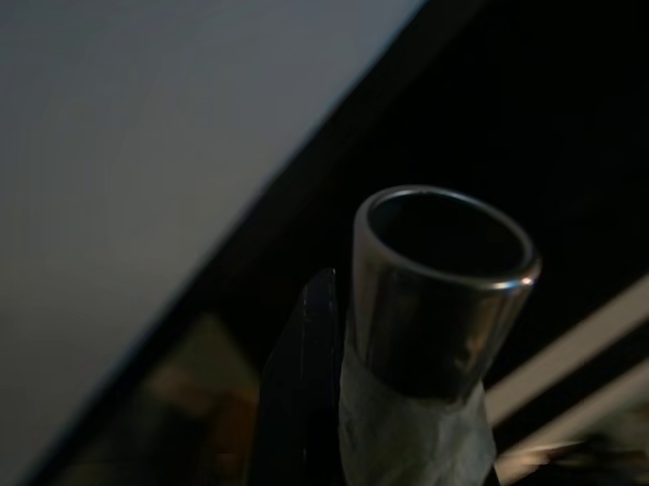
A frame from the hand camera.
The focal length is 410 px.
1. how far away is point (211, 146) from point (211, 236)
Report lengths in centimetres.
The estimated distance from point (211, 146) to point (211, 236) is 7.8 centimetres.
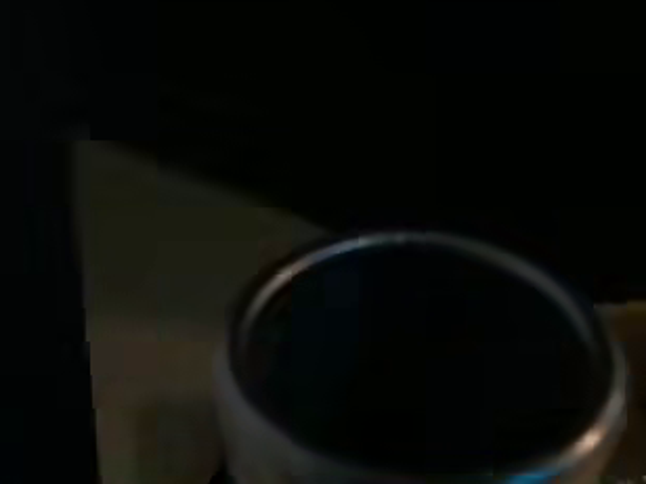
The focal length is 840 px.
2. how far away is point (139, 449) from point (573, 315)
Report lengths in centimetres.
The estimated distance from point (139, 449) to point (573, 315) is 80.6 centimetres.
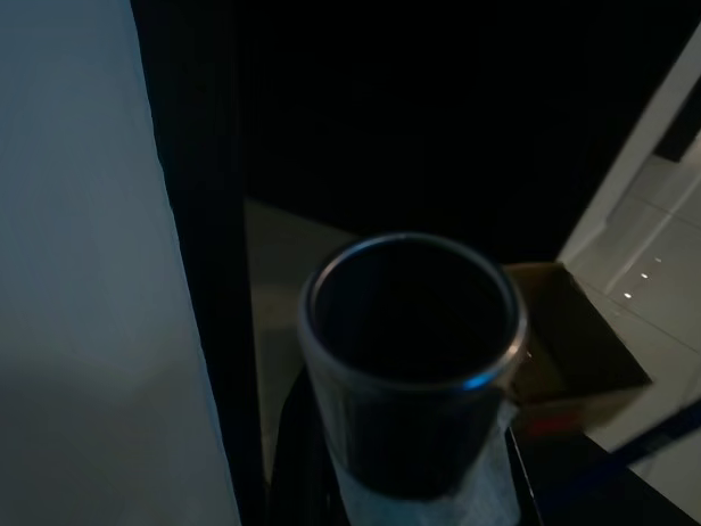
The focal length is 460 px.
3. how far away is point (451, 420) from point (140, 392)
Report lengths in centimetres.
The estimated distance from point (451, 420) to point (140, 392) is 24.3 centimetres.
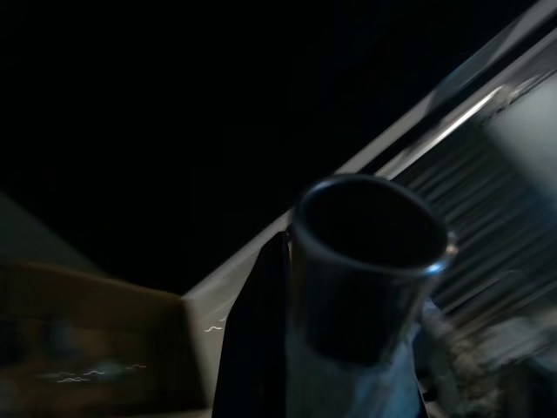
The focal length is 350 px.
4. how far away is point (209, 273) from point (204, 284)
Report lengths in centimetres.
The estimated distance from point (209, 273) to point (204, 284) is 6.3 centimetres.
